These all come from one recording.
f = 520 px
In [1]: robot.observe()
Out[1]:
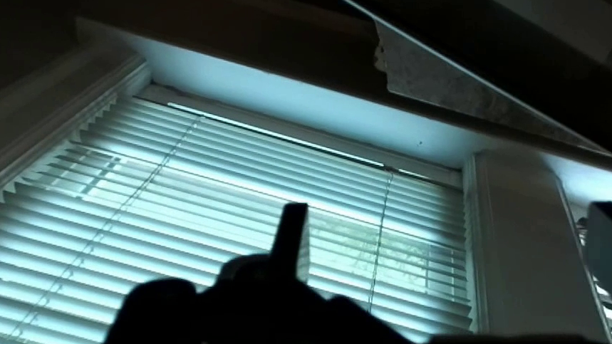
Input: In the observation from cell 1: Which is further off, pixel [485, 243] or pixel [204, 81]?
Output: Pixel [204, 81].
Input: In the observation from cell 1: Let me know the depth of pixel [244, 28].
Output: 116.0 centimetres.
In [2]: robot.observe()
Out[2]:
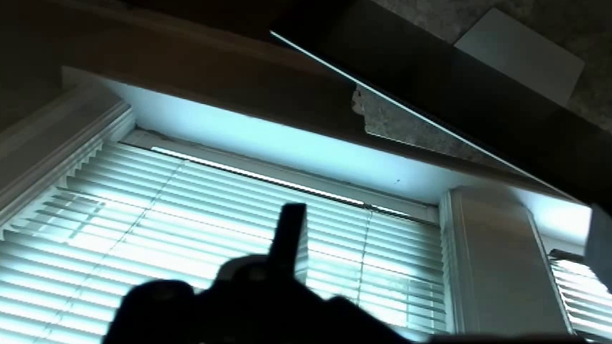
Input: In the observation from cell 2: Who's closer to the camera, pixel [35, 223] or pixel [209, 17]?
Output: Pixel [35, 223].
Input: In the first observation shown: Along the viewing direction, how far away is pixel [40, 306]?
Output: 54.1 centimetres.
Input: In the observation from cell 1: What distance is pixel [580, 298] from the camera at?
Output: 64.6 centimetres.
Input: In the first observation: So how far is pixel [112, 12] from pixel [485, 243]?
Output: 87.6 centimetres.
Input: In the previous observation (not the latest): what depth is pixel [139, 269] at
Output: 60.0 centimetres.
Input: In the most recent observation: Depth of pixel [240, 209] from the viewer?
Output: 81.9 centimetres.
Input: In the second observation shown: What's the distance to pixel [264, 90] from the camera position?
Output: 115.9 centimetres.
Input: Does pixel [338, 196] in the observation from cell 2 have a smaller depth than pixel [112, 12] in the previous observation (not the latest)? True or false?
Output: True.
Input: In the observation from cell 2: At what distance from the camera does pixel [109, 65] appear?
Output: 112.1 centimetres.
